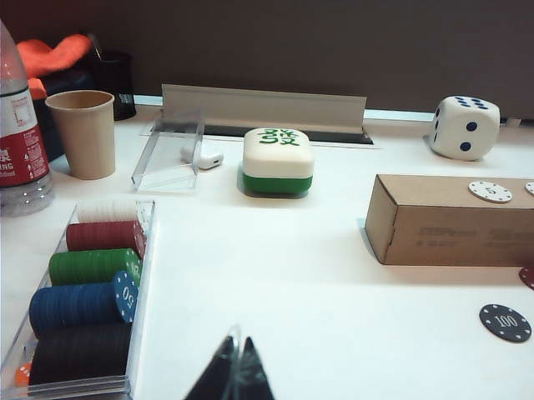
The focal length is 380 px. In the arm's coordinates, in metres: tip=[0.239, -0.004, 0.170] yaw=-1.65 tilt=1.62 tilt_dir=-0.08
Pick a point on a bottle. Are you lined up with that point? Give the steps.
Bottle: pixel (27, 192)
Going straight down, the gripper lands: below the picture
Gap right in the picture ≈ -0.241 m
Gap up in the picture ≈ 0.282 m
Picture right, in the arm's axes = (cos(yaw), sin(yaw)) = (cos(-1.65), sin(-1.65)) = (-0.079, -0.997)
Picture up, in the arm's axes = (-sin(yaw), cos(yaw)) = (0.997, -0.079)
Move = gap right * picture right + gap up * picture up = -0.241 * (-0.079, -0.997) + 0.282 * (0.997, -0.079) = (0.300, 0.218) m
New position = tip + move = (0.239, -0.004) + (0.300, 0.218) = (0.539, 0.214) m
Length of the move = sqrt(0.300^2 + 0.218^2) = 0.371 m
Lined up (within 0.02 m)? 0.371 >= 0.02, so no
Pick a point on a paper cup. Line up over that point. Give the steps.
Paper cup: pixel (82, 112)
Going straight down, the gripper lands: below the picture
Gap right in the picture ≈ -0.206 m
Gap up in the picture ≈ 0.355 m
Picture right, in the arm's axes = (cos(yaw), sin(yaw)) = (cos(-1.65), sin(-1.65)) = (-0.079, -0.997)
Picture up, in the arm's axes = (-sin(yaw), cos(yaw)) = (0.997, -0.079)
Move = gap right * picture right + gap up * picture up = -0.206 * (-0.079, -0.997) + 0.355 * (0.997, -0.079) = (0.370, 0.177) m
New position = tip + move = (0.239, -0.004) + (0.370, 0.177) = (0.609, 0.173) m
Length of the move = sqrt(0.370^2 + 0.177^2) = 0.410 m
Lined up before moving (within 0.02 m)? 0.410 >= 0.02, so no
